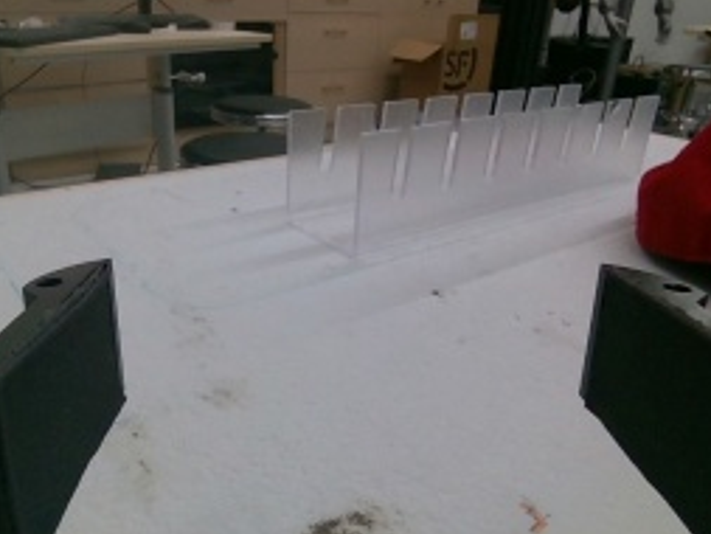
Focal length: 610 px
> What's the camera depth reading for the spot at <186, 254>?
Somewhere near 32.4 centimetres.
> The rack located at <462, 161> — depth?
About 36.6 centimetres.
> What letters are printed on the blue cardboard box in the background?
The cardboard box is brown, not blue, and it has the letters SF on it.
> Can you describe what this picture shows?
A clear slotted rack stands on a smudged white tabletop between two dark gripper fingers, with a red object at the right edge and drawers, a stool and a cardboard box in the background.
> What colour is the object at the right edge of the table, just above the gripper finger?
It is red.
